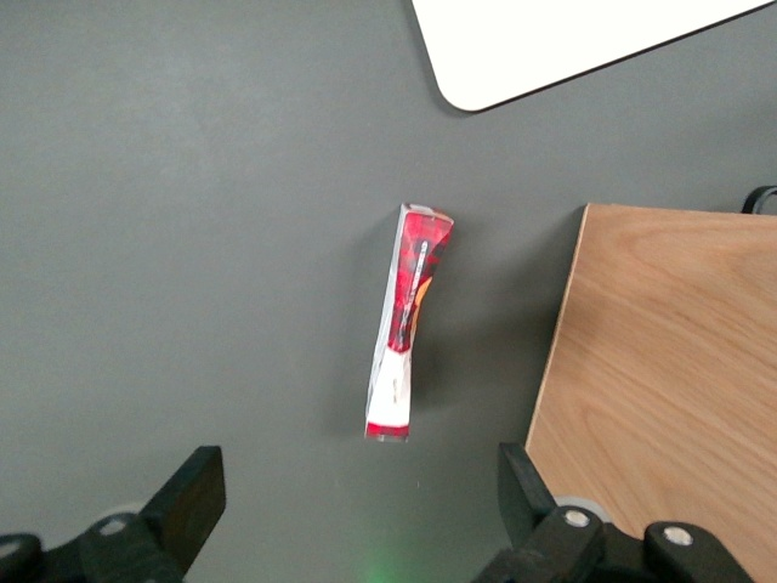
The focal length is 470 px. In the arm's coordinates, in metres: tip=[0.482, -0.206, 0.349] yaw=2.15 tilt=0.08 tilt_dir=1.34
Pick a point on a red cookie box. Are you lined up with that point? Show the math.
Red cookie box: at (407, 323)
Where the gripper would land: (359, 274)
Gap right in the picture ≈ 0.040 m
Gap up in the picture ≈ -0.024 m
Picture right, in the arm's axes = (cos(yaw), sin(yaw)) = (cos(2.15), sin(2.15)) = (-0.547, 0.837)
Picture up, in the arm's axes = (-sin(yaw), cos(yaw)) = (-0.837, -0.547)
Move = gap right × picture right + gap up × picture up = 0.040 × (-0.547, 0.837) + (-0.024) × (-0.837, -0.547) = (-0.002, 0.047) m
Goal = tip + move = (0.482, -0.206) + (-0.002, 0.047) = (0.480, -0.159) m
Distance to move = √((-0.002)² + 0.047²) = 0.047 m
Lined up (within 0.02 m)? 0.047 ≥ 0.02, so no
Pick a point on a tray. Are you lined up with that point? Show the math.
Tray: at (546, 44)
Where the gripper would land: (359, 274)
Gap right in the picture ≈ 0.184 m
Gap up in the picture ≈ 0.221 m
Picture right, in the arm's axes = (cos(yaw), sin(yaw)) = (cos(2.15), sin(2.15)) = (-0.547, 0.837)
Picture up, in the arm's axes = (-sin(yaw), cos(yaw)) = (-0.837, -0.547)
Move = gap right × picture right + gap up × picture up = 0.184 × (-0.547, 0.837) + 0.221 × (-0.837, -0.547) = (-0.286, 0.033) m
Goal = tip + move = (0.482, -0.206) + (-0.286, 0.033) = (0.196, -0.173) m
Distance to move = √((-0.286)² + 0.033²) = 0.288 m
Lined up (within 0.02 m)? 0.288 ≥ 0.02, so no
